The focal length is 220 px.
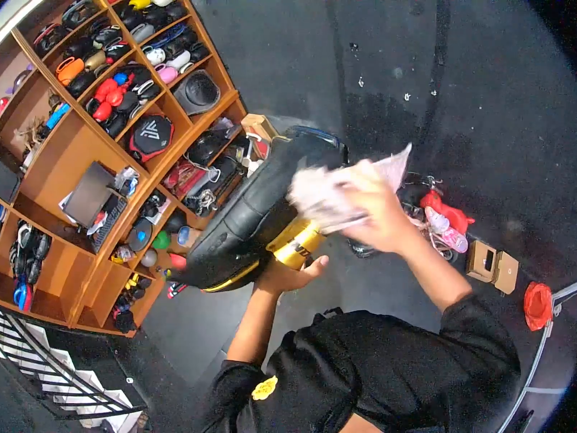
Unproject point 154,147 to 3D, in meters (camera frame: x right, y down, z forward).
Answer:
(-0.935, -0.500, 1.308)

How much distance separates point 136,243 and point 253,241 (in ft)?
5.519

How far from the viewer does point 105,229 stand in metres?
1.145

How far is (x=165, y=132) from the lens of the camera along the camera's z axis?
4.400 feet

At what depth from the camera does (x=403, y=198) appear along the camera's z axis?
1420 mm

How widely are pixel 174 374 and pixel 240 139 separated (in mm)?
2382

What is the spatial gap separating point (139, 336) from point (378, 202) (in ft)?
7.428

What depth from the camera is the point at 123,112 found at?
95.9 centimetres

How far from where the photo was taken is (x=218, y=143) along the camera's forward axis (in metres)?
1.880

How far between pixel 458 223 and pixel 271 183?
5.079ft

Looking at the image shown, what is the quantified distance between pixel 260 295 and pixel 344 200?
0.238 m

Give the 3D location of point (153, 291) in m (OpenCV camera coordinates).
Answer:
(-1.219, 0.681, 1.676)

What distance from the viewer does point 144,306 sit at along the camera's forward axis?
5.279 ft

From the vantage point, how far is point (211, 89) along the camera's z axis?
1460mm

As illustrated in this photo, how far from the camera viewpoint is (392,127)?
42.75 inches

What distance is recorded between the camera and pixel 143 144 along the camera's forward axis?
4.124 feet

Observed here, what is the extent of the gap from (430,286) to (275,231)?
29.5 cm

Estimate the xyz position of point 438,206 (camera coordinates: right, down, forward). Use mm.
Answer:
(1056, -75, 1299)
